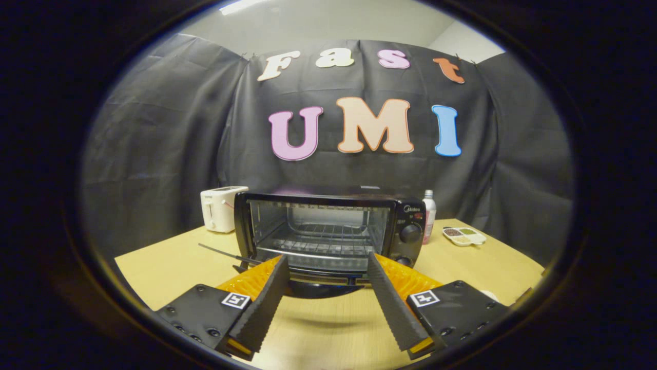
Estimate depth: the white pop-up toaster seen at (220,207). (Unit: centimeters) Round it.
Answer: That's 46 cm.
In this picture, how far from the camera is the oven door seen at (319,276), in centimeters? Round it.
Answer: I'd say 29 cm.
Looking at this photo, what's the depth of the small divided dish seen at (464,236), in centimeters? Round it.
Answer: Its depth is about 45 cm.
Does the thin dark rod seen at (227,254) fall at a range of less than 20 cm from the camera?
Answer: no
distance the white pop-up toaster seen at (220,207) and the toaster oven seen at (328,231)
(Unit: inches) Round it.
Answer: Looks like 14 in.
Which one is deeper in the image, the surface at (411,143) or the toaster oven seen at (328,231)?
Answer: The surface at (411,143) is deeper.
